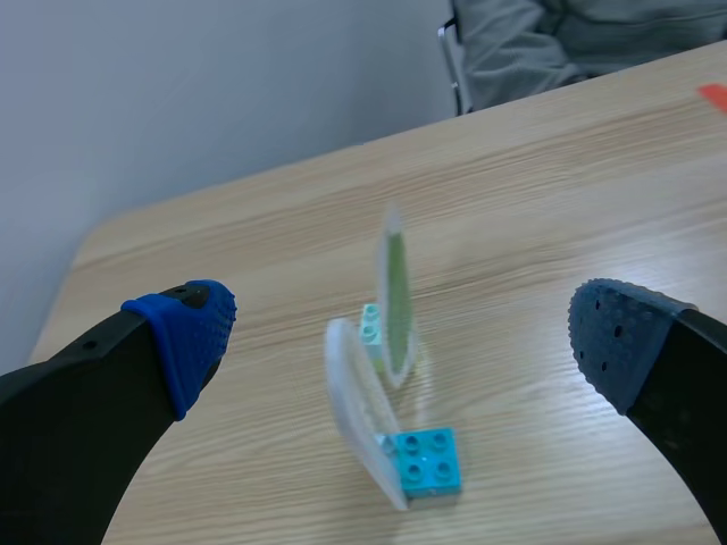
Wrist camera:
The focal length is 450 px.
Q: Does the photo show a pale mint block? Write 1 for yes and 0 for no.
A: 1
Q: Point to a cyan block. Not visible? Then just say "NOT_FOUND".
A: (426, 461)
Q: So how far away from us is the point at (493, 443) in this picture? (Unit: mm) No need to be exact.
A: 266 mm
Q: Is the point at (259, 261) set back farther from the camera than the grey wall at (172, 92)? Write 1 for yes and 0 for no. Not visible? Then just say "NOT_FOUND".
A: 0
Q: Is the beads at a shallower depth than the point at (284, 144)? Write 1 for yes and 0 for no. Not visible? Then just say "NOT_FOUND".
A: NOT_FOUND
